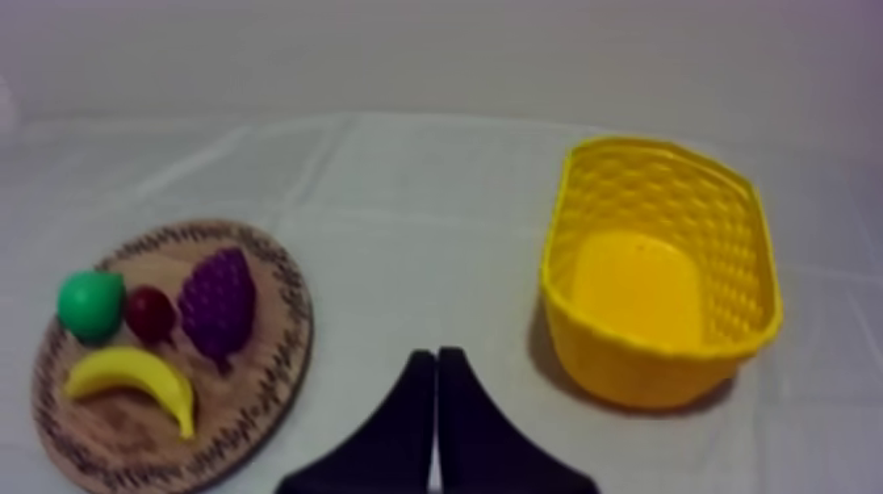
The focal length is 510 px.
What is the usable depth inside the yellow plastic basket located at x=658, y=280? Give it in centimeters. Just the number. 10.5
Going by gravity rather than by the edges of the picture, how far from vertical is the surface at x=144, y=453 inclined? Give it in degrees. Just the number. 79
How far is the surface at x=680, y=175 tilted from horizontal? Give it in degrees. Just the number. 84
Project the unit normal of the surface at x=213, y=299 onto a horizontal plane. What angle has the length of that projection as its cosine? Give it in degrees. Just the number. 78
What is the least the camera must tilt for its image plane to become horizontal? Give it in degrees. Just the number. 43
